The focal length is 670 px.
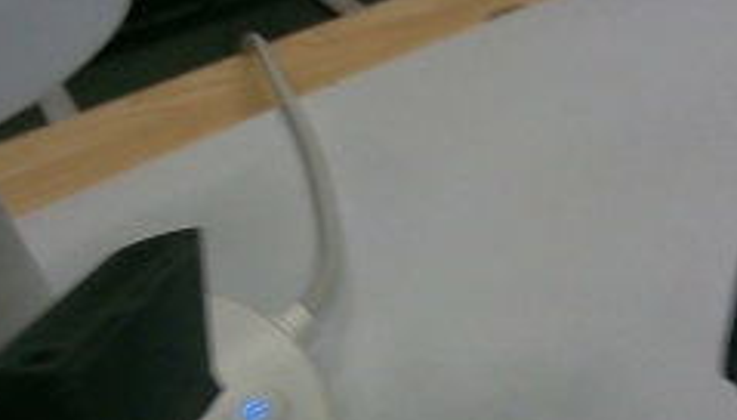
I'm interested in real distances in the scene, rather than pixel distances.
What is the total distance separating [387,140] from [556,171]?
78mm

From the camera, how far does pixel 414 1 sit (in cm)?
45.1

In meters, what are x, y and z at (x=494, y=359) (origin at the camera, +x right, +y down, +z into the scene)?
(0.042, 0.049, 0.217)

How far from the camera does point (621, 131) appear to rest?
0.303 meters

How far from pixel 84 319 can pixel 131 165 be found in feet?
0.927

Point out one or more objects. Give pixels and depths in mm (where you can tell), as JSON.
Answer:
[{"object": "power button", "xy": [254, 415], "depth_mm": 174}, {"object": "white cord", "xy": [325, 223]}]

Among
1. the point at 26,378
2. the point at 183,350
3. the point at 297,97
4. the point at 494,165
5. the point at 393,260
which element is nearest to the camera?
the point at 26,378

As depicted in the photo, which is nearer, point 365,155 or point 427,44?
point 365,155

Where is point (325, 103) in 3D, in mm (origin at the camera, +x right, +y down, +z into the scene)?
(-21, -52, 337)

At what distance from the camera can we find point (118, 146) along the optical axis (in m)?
0.354

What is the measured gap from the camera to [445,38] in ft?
1.231

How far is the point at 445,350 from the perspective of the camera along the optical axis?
0.726 feet

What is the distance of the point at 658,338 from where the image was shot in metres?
0.217

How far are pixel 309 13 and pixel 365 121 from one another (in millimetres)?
1549

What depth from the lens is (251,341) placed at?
19.3 cm

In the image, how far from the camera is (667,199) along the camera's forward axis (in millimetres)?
267

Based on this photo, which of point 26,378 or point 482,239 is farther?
point 482,239
